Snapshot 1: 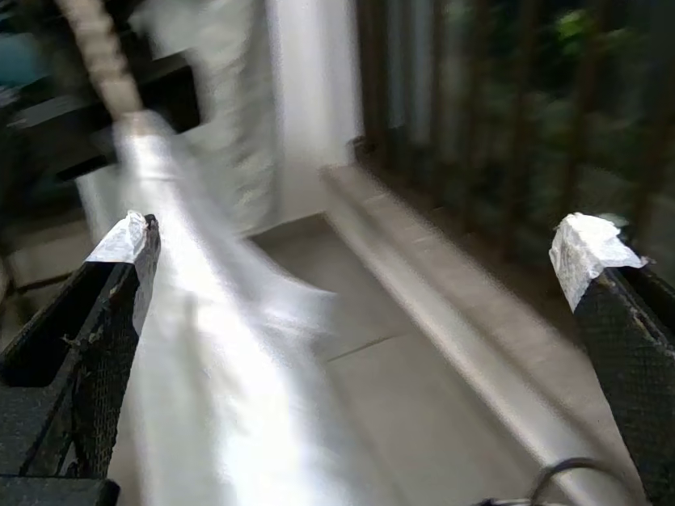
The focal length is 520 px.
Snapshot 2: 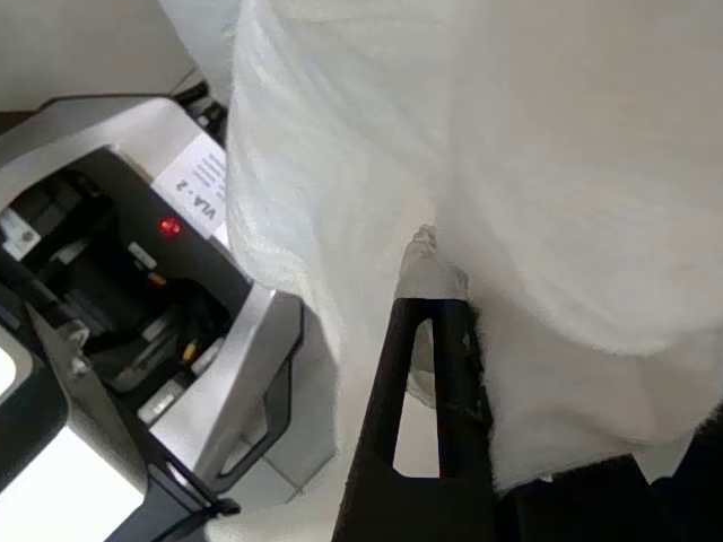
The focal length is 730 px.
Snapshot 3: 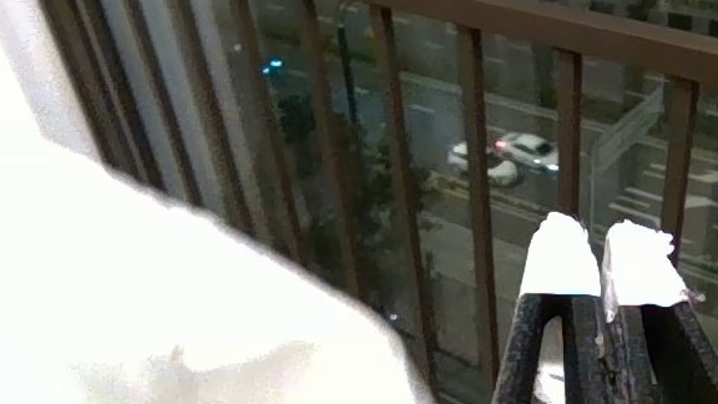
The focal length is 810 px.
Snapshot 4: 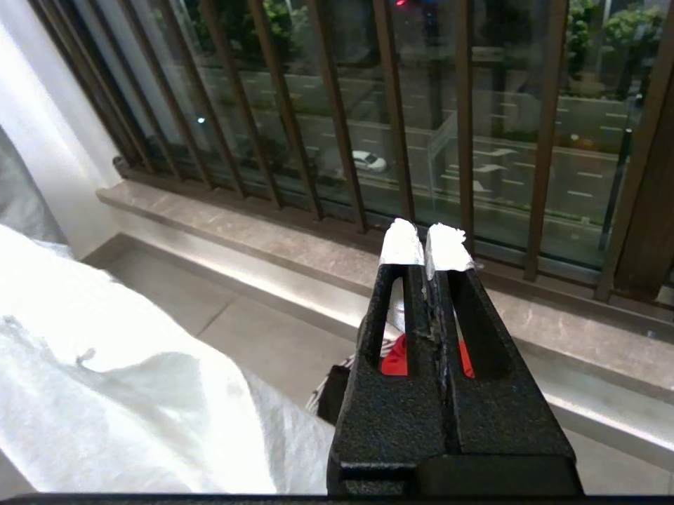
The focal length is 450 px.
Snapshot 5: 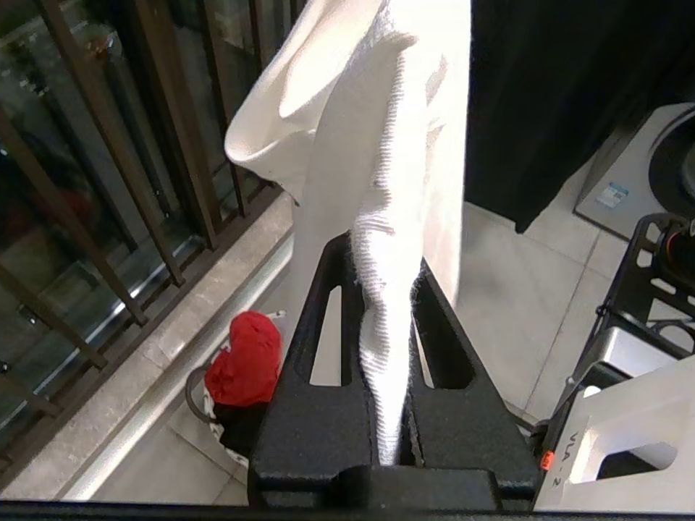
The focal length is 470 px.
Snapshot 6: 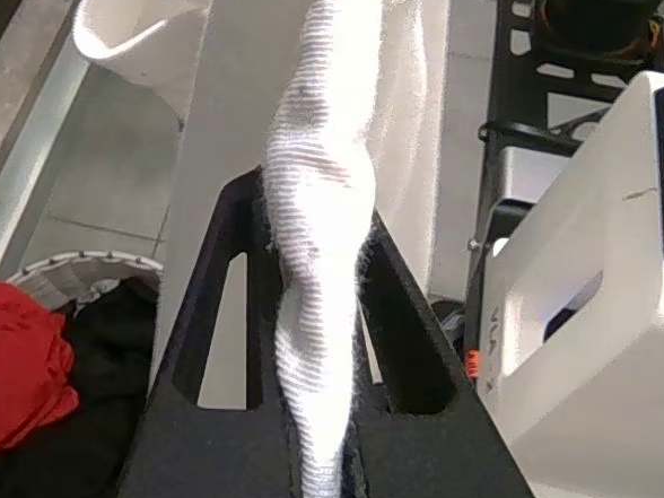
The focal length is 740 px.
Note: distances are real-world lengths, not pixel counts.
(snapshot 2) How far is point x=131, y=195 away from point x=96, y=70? 0.346 meters
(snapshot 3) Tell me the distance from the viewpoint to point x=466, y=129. 0.960 meters
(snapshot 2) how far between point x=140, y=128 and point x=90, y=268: 0.184 meters
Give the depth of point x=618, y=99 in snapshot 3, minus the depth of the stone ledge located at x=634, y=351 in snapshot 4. 0.153 meters
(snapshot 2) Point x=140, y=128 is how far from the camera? 0.931 meters
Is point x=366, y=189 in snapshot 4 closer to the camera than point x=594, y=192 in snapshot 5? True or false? true
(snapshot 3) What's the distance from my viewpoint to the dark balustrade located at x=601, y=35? 0.684 meters
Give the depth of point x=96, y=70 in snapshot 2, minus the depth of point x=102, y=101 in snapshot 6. -0.231 meters
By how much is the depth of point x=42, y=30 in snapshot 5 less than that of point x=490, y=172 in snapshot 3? 0.390 meters
